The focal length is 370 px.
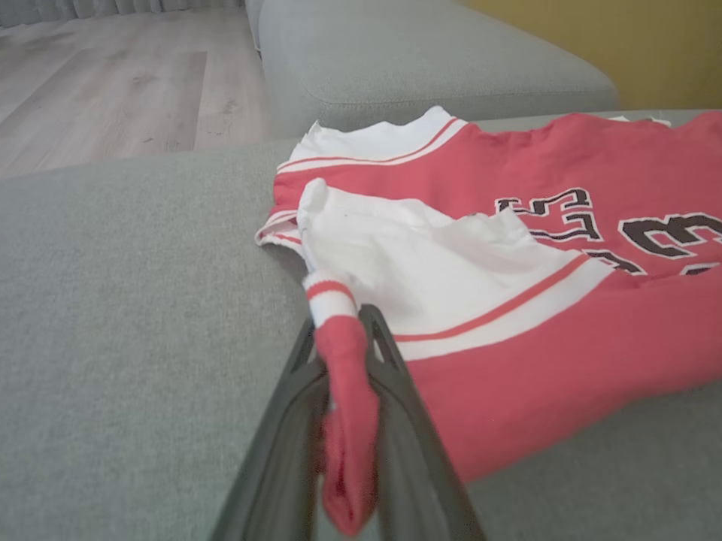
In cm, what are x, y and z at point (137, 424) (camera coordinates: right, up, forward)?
(-8.9, -6.2, 13.8)

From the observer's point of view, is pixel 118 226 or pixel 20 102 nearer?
pixel 118 226

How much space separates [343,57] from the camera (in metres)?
0.600

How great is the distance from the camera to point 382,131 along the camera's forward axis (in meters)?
0.314

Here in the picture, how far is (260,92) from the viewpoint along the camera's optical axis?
1474 mm

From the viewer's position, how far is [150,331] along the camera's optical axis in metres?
0.170

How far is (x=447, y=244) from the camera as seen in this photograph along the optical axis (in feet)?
0.613

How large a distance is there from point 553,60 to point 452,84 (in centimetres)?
22.2

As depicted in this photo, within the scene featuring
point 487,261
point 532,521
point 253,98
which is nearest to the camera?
point 532,521

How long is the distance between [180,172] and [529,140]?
28.2 cm

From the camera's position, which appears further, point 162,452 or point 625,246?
point 625,246

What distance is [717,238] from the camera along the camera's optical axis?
0.220 m

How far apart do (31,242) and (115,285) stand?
91 mm

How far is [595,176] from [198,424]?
291mm

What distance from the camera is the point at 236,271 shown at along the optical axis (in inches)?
7.86

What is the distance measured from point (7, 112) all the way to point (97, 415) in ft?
5.970

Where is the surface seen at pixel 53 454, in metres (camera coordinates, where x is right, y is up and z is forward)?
(-0.119, -0.071, 0.129)

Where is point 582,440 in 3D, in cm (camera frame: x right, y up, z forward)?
(8.6, -6.6, 14.1)

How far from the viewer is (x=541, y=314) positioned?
0.154 meters

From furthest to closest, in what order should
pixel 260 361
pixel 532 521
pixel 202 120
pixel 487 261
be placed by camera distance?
pixel 202 120, pixel 487 261, pixel 260 361, pixel 532 521

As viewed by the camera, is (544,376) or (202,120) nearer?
(544,376)

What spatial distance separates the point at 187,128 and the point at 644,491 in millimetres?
1406

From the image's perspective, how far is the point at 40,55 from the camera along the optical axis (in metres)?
1.853
